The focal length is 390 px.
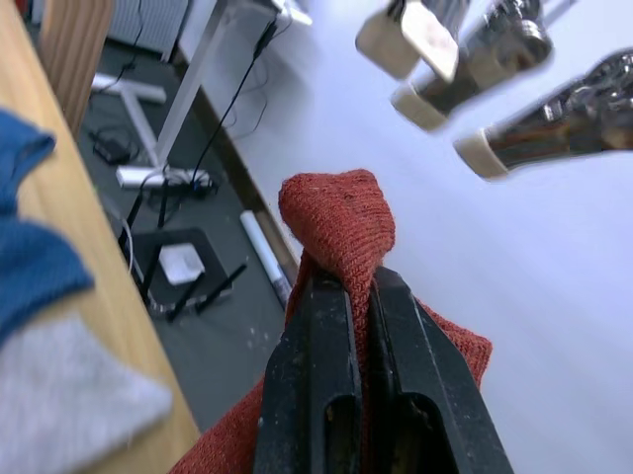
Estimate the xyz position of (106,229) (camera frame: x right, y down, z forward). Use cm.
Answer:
(-14.6, -0.3, 26.6)

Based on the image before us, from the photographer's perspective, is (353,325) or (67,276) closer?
(353,325)

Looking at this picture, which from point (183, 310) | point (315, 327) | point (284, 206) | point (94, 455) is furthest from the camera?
point (183, 310)

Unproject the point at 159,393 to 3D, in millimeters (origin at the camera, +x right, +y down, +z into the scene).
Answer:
(-85, 87, 207)

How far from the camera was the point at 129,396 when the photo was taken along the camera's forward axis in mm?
196

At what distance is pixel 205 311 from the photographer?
1026mm

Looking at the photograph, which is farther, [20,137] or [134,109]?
[134,109]

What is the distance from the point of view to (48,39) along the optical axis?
1.162 ft

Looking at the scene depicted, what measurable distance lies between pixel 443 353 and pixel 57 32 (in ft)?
1.452

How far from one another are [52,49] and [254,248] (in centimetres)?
94.3

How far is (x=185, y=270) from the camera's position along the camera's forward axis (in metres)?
1.012

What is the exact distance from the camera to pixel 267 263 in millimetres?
1232

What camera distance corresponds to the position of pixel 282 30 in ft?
3.316

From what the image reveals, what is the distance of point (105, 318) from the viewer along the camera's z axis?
0.737 feet

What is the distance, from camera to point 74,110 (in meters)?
0.407

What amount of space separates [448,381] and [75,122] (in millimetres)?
478

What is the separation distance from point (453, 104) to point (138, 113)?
4.530ft

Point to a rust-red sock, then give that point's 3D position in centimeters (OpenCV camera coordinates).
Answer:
[341,218], at (0.6, -0.3, 8.8)
